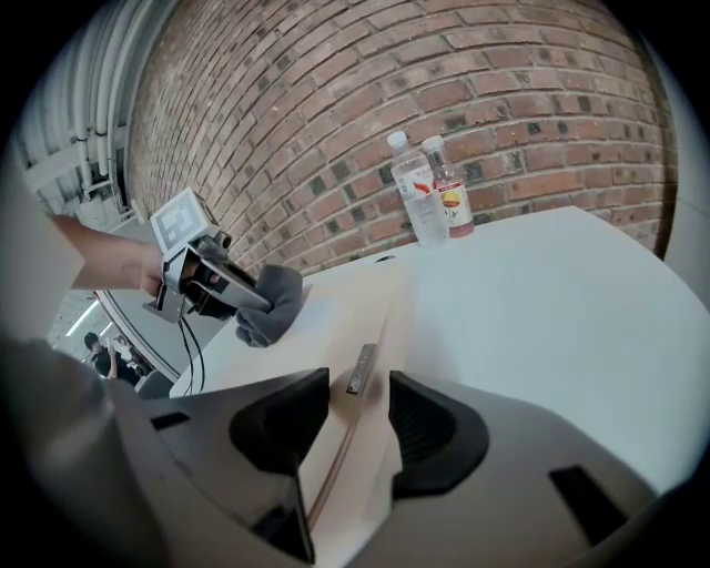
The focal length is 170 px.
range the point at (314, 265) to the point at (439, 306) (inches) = 18
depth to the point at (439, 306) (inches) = 8
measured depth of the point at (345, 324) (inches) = 6
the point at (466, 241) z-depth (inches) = 11
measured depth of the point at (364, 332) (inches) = 5
